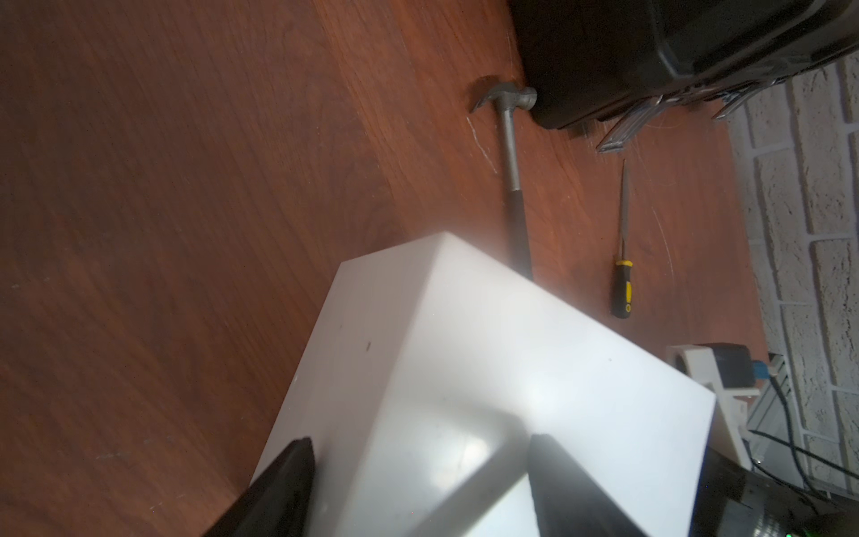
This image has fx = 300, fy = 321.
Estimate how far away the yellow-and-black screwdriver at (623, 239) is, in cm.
32.2
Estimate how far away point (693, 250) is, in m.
0.408
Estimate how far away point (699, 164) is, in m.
0.415
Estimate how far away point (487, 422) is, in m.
0.093
